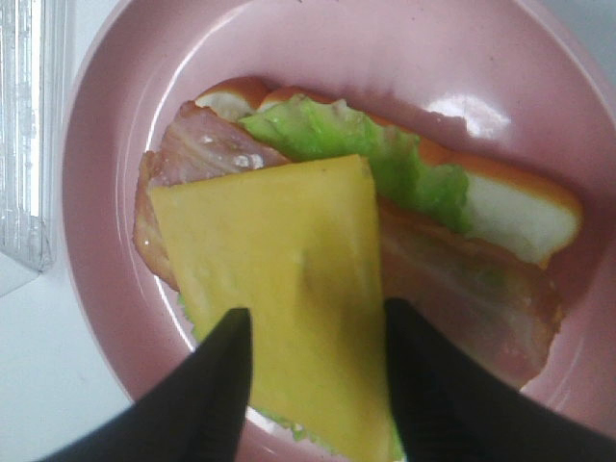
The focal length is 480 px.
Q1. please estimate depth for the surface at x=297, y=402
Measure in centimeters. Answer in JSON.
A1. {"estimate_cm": 13.8}

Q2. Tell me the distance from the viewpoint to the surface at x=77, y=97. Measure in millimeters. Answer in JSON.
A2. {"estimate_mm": 181}

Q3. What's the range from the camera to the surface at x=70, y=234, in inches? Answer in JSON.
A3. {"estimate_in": 7.9}

